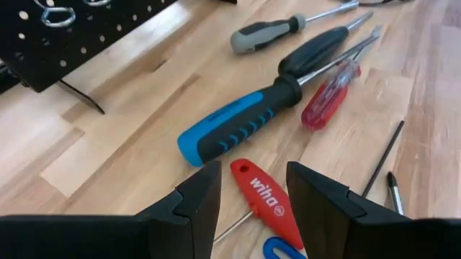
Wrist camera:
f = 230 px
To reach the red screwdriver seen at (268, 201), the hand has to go right.
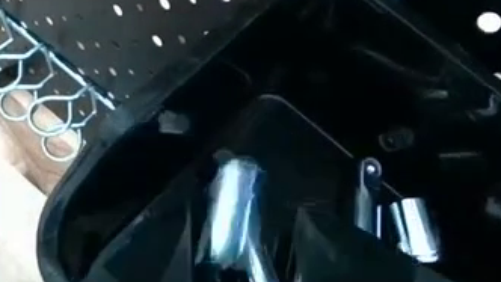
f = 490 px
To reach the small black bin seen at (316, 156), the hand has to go right.
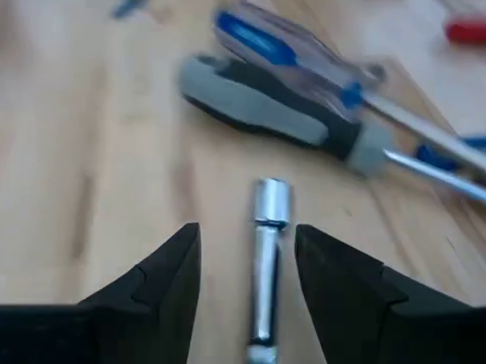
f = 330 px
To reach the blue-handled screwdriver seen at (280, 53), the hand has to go right.
